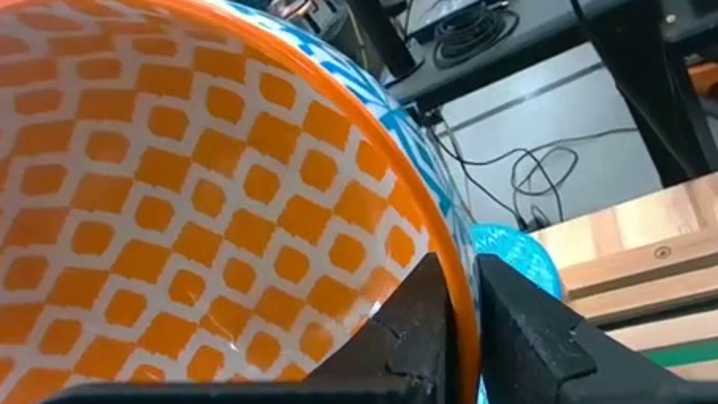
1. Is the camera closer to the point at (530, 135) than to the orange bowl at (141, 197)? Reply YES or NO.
NO
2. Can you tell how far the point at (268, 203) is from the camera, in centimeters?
14.9 centimeters from the camera.
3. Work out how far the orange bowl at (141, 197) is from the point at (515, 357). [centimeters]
It's about 12.2 centimeters.
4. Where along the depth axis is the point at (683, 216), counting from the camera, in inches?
18.9 inches.
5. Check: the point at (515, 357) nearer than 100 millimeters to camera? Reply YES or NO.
YES
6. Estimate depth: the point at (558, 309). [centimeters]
7.6 centimeters or so.
